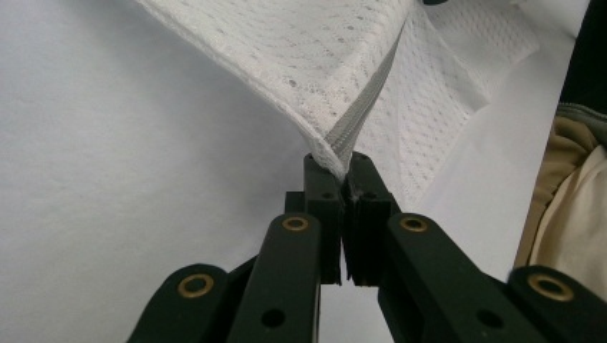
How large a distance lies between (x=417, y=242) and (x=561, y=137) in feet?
0.86

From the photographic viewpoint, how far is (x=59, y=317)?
0.279 ft

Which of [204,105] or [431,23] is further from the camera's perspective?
[431,23]

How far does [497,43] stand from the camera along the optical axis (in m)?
0.22

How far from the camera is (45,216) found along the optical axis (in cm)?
8.9

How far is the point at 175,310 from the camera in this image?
0.172ft

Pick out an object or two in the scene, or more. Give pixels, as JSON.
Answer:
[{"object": "mesh", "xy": [301, 57]}]

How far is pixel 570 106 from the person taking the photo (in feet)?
0.85

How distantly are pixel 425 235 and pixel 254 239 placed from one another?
0.215 ft

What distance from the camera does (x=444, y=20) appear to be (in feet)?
0.66

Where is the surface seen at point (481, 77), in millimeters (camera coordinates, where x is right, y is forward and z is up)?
(118, 205, 62)

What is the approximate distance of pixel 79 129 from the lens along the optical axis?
97 millimetres

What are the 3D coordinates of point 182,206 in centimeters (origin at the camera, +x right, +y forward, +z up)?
(-4.1, 10.6, -1.2)

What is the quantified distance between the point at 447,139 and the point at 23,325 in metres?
0.19

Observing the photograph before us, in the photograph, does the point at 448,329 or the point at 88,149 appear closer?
the point at 448,329

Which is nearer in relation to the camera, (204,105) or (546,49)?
(204,105)

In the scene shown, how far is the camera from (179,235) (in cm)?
10.3

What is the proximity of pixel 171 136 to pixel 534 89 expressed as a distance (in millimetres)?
261
